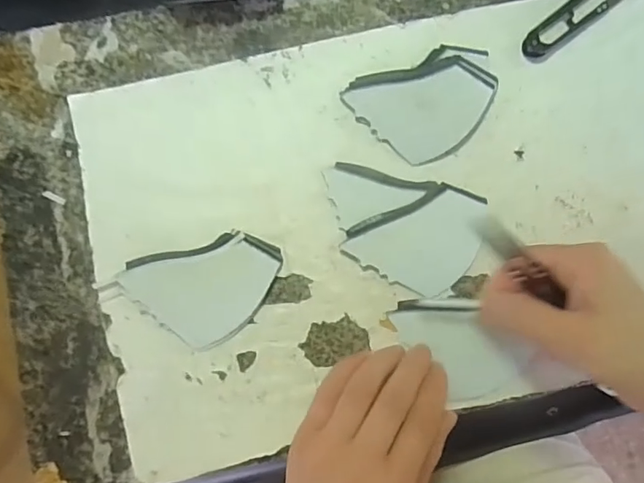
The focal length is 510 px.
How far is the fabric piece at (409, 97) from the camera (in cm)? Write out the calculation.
Opposite edges: (346, 107), (487, 52)
Real size: about 10.0 cm
Apparent size = sqrt((487 - 346)^2 + (107 - 52)^2) = 151 px
Depth = focal length * real size / apparent size = 510 * 10.0 / 151 = 33.8 cm
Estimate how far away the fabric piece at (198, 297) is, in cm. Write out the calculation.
Opposite edges: (128, 262), (227, 339)
Real size: about 7.9 cm
Apparent size = sqrt((227 - 128)^2 + (339 - 262)^2) = 125 px
Depth = focal length * real size / apparent size = 510 * 7.9 / 125 = 32.2 cm
